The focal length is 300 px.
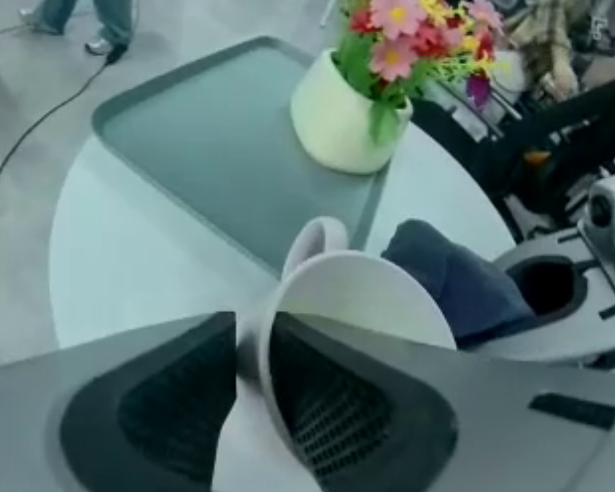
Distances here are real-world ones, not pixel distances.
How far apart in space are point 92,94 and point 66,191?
1.205 m

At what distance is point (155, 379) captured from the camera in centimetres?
6.9

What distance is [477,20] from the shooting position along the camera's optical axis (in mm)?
156

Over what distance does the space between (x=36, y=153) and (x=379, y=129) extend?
3.618 ft

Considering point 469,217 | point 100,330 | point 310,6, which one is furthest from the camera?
point 310,6

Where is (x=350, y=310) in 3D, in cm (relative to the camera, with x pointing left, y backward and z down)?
(-2.0, -14.7, 3.1)

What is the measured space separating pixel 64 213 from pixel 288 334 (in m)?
0.166

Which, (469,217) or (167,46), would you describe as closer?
(469,217)

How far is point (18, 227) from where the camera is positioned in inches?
24.93

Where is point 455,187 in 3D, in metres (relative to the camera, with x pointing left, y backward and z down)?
(-0.196, -0.382, -0.069)

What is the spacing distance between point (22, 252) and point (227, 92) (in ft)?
2.608

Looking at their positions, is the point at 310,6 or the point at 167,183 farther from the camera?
the point at 310,6

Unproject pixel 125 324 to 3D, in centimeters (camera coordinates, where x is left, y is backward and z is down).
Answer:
(9.8, -15.2, 4.8)

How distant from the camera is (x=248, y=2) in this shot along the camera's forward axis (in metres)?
2.089

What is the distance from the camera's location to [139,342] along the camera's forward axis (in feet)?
0.265

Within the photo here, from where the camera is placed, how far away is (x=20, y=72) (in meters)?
0.787

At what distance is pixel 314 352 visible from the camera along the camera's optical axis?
9.4cm

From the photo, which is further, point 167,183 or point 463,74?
point 167,183

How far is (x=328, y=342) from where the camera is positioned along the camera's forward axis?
9.6 cm

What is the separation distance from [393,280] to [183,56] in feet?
5.657

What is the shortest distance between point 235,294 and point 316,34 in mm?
2811

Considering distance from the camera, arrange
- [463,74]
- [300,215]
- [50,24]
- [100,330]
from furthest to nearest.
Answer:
[50,24] → [300,215] → [463,74] → [100,330]

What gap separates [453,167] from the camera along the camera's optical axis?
0.409m
